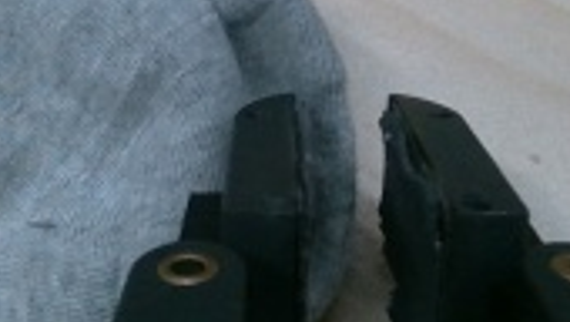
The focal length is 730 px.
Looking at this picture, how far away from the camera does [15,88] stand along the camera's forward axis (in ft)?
0.360

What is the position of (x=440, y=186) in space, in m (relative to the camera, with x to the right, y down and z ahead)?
(0.016, 0.002, 0.074)

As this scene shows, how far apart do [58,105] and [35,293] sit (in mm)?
28

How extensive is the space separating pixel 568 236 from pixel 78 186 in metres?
0.077

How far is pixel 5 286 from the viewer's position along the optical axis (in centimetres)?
10.6

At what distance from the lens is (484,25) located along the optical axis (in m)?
0.132

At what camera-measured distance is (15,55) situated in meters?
0.108

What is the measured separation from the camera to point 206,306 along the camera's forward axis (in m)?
0.063

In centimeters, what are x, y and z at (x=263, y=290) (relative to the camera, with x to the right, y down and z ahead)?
(-0.2, 1.2, 7.1)

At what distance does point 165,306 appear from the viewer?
0.207 ft

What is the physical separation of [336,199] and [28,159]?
0.164ft

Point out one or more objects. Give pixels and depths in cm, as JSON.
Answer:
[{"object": "folded sock", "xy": [55, 162], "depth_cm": 11.2}]

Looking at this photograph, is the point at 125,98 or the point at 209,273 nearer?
the point at 209,273

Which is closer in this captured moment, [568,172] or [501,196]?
[501,196]

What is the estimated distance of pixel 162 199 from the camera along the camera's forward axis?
3.77 inches

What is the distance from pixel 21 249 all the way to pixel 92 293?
0.86 inches

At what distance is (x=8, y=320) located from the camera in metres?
0.102
